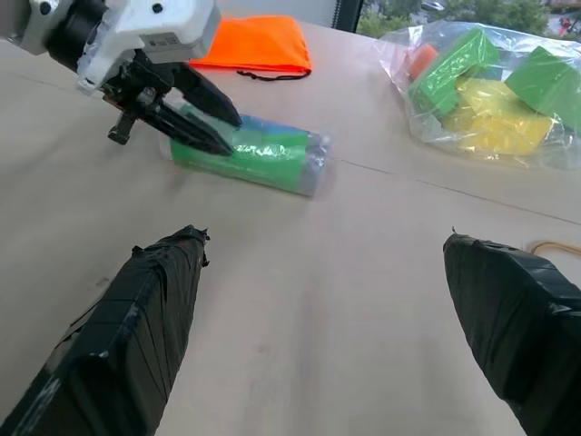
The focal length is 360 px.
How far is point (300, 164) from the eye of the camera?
29.1 cm

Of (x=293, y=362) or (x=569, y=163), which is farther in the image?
(x=569, y=163)

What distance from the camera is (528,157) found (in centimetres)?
35.6

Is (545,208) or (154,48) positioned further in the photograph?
(545,208)

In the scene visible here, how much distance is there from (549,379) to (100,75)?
0.757ft

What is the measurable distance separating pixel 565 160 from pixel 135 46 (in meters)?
0.405

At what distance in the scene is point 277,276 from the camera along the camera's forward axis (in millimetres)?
246

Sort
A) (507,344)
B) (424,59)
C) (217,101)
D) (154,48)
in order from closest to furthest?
(507,344) < (154,48) < (217,101) < (424,59)

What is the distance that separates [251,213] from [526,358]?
9.11 inches

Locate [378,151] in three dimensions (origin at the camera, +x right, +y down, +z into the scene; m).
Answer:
(0.096, -0.069, 0.371)

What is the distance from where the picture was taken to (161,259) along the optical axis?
74mm

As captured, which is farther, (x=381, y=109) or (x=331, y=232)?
(x=381, y=109)

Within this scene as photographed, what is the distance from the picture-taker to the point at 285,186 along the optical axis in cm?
29.5

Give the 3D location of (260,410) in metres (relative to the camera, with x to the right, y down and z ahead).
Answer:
(-0.013, 0.101, 0.186)

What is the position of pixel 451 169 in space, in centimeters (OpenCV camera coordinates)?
(16.9, -4.9, 36.2)

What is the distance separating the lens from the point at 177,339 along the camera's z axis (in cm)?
7.8

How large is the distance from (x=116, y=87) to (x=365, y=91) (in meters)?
0.332

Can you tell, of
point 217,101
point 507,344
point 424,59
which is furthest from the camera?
point 424,59

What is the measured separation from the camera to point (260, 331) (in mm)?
216

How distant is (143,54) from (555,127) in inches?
14.43

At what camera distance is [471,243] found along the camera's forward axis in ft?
0.283

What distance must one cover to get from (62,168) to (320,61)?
371 mm

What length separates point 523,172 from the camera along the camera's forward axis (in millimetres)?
367
